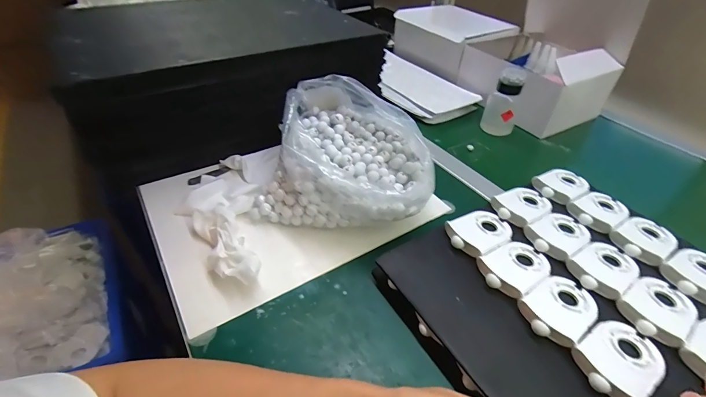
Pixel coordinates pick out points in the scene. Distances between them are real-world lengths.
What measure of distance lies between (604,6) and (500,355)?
760 mm

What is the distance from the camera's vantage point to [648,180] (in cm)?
160.3

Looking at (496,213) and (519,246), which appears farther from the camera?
(496,213)

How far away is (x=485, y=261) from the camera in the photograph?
39.2 cm

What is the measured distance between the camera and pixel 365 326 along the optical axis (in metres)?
0.377

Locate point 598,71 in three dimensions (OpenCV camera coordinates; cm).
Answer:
(47.3, -24.5, 67.2)

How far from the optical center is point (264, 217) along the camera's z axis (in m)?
0.475

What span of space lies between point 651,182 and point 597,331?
1706 millimetres

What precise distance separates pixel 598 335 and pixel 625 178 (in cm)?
170.7

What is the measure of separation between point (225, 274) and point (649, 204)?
194.1cm

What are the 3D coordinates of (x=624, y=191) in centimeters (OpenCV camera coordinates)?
(129.3, -3.4, 166.3)

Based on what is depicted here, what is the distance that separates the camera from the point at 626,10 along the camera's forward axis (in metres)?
0.681

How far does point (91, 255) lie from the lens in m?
0.782

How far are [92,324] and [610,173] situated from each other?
203.9 centimetres

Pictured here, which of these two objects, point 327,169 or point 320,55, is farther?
point 320,55

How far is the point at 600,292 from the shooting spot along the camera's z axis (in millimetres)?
374

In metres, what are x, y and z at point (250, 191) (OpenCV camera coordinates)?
(-0.148, -0.010, 0.502)

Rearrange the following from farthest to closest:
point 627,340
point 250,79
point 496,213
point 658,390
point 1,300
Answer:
point 1,300 > point 250,79 > point 496,213 > point 627,340 > point 658,390

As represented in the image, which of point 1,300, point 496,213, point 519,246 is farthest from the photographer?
point 1,300

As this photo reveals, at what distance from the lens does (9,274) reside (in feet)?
2.031

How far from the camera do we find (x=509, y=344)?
0.338 metres

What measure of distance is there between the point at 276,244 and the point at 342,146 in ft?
0.566

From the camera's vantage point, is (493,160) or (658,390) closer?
(658,390)
